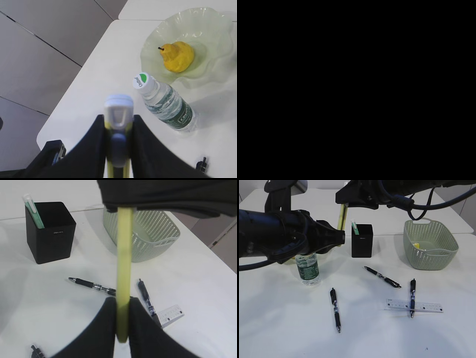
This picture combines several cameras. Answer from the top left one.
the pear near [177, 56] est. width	0.072 m
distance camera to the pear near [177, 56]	0.418 m
